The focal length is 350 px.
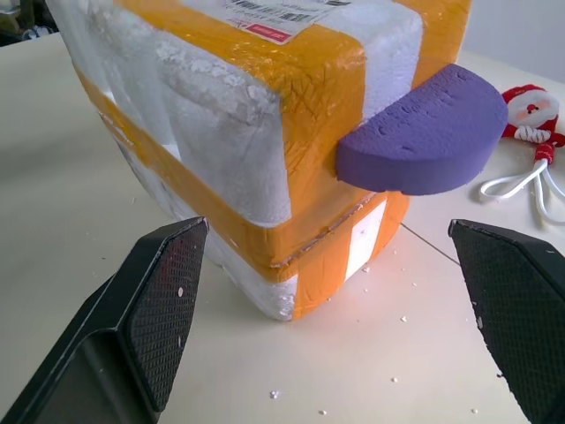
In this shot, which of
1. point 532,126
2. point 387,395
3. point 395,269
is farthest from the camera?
point 532,126

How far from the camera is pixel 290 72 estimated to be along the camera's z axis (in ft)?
0.315

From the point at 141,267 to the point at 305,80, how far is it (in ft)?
0.215

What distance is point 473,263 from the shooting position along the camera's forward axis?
0.299ft

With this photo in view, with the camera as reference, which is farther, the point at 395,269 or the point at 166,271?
the point at 395,269

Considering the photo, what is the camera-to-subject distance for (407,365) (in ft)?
0.813

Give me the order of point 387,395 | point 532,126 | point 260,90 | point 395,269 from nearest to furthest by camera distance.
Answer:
point 260,90, point 387,395, point 395,269, point 532,126

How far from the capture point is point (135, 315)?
2.36 inches

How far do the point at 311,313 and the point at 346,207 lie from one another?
126mm

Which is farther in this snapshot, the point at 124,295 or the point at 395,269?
the point at 395,269

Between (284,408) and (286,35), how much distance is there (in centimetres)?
22.3

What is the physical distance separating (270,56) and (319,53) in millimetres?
14

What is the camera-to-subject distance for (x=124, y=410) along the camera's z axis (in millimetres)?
62

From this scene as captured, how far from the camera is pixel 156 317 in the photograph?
6.7 centimetres

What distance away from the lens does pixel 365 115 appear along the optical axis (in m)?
0.130

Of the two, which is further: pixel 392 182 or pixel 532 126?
pixel 532 126

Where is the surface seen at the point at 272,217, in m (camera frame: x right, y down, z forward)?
(-0.003, 0.002, 0.135)

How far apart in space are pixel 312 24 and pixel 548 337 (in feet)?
0.355

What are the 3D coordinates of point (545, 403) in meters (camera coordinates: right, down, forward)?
(0.049, 0.035, 0.064)

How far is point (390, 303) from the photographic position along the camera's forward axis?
282 millimetres

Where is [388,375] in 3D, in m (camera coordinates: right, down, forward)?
(0.077, 0.115, 0.243)

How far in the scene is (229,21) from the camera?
12.2 cm
